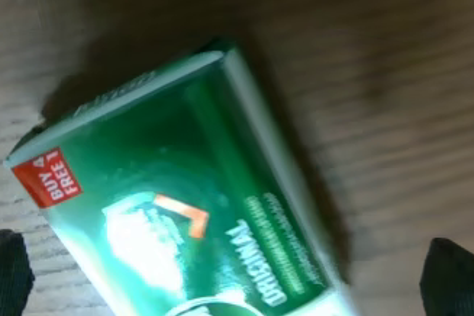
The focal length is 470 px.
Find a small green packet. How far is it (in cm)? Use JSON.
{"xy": [160, 177], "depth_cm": 9.6}
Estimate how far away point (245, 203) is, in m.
0.10
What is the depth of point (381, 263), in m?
0.14
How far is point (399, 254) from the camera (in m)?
0.14
